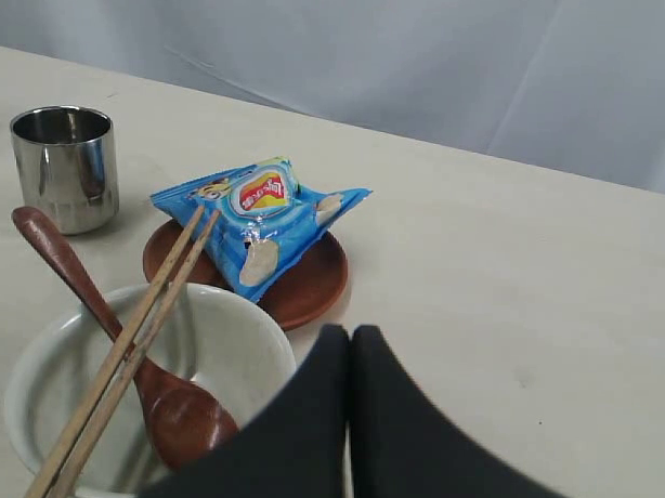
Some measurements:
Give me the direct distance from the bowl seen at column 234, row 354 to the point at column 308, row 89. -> 703 mm
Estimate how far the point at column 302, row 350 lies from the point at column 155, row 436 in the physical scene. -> 119 mm
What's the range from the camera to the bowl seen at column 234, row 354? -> 316 mm
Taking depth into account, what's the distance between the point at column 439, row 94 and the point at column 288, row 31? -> 270 mm
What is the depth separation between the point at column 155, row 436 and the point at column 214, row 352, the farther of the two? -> 52 mm
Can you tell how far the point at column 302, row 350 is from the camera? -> 365 mm
